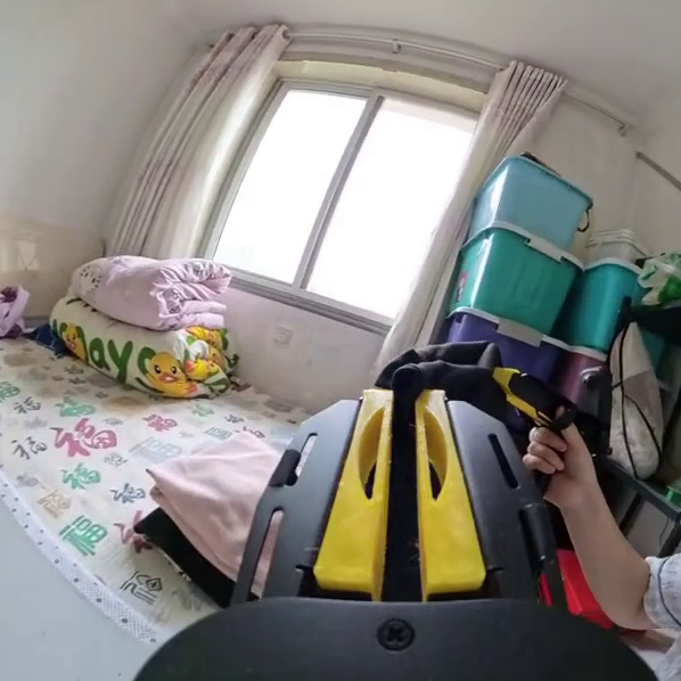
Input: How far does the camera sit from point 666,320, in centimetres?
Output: It's 64.3 centimetres away.
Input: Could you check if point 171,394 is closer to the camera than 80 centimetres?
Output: No.
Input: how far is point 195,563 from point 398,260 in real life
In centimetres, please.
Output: About 173.5 centimetres, straight-line.
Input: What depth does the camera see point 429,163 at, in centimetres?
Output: Maybe 180.5 centimetres.
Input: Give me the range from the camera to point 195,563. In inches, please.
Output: That's 20.2 inches.
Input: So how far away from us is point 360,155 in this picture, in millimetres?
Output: Roughly 1912 millimetres.
